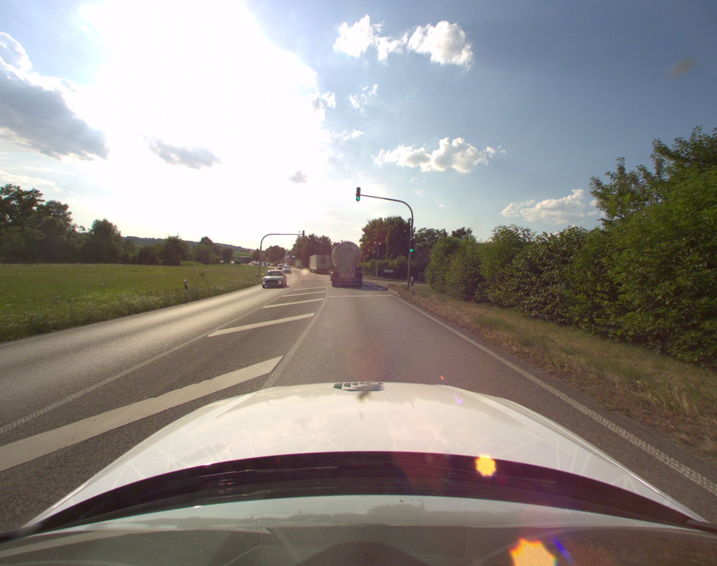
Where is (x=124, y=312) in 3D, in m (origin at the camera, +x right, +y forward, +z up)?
(-8.20, 10.61, -1.02)

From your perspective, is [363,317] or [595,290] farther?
[363,317]

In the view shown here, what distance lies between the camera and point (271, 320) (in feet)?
29.5

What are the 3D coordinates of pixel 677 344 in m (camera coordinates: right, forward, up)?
(5.31, 5.20, -1.01)

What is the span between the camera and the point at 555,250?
9.33 meters

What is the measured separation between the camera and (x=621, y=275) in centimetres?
605

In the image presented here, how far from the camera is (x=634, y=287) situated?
6397mm

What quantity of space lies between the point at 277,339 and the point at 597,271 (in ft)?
25.2

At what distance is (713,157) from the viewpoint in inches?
282

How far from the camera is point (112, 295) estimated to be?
1228 centimetres

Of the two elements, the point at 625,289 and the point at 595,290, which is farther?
the point at 595,290

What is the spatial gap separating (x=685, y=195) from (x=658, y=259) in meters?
1.20

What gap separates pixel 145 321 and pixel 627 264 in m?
12.1

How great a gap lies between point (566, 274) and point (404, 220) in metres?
41.7

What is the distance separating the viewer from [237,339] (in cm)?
663

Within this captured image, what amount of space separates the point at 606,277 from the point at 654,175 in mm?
6290

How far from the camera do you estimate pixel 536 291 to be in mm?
9585

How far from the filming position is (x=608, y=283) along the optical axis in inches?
269

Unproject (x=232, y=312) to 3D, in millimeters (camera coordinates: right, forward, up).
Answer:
(-4504, 10855, -1024)

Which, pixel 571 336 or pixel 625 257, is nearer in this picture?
pixel 625 257

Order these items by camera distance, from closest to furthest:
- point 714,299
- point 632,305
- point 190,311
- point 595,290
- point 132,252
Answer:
1. point 714,299
2. point 632,305
3. point 595,290
4. point 190,311
5. point 132,252

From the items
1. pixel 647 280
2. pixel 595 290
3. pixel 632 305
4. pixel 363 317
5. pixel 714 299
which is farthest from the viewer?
pixel 363 317

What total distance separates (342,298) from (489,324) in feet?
28.9
